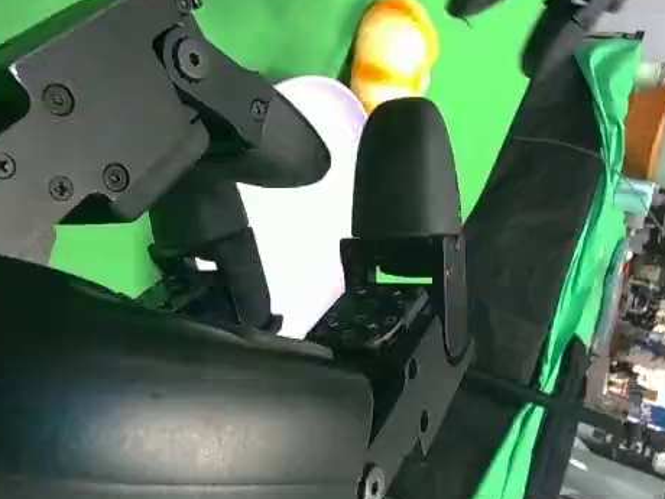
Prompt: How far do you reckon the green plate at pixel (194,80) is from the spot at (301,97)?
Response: Not in view

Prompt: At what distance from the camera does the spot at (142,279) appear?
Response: 30.4 cm

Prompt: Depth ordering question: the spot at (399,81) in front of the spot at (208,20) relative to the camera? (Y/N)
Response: N

